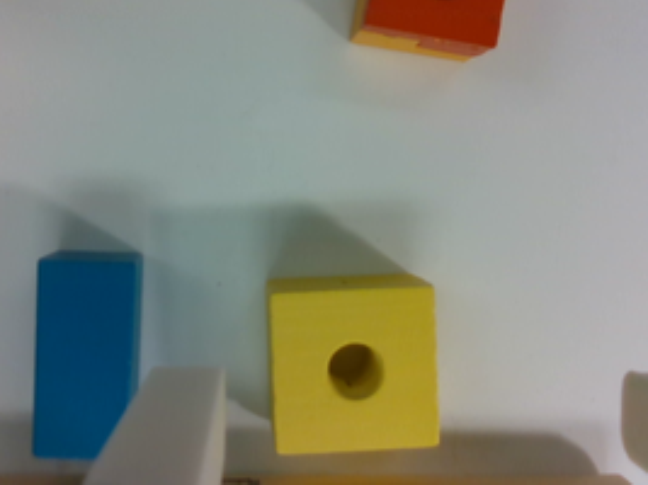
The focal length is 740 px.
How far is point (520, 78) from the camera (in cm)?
25.3
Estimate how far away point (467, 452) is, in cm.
25.6
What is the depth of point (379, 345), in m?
0.224
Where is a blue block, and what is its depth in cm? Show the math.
Pixel: (88, 326)
Edge pixels: (38, 353), (137, 357)
Size in the image = √((137 - 38)² + (357 - 353)²) = 99 px
Actual size ≈ 2.9 cm
Distance = focal length × actual size / size in the image = 740 × 2.9 / 99 = 21.7 cm
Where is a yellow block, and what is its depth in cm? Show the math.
Pixel: (353, 338)
Edge pixels: (274, 367), (436, 360)
Size in the image = √((436 - 274)² + (367 - 360)²) = 162 px
Actual size ≈ 4.9 cm
Distance = focal length × actual size / size in the image = 740 × 4.9 / 162 = 22.4 cm
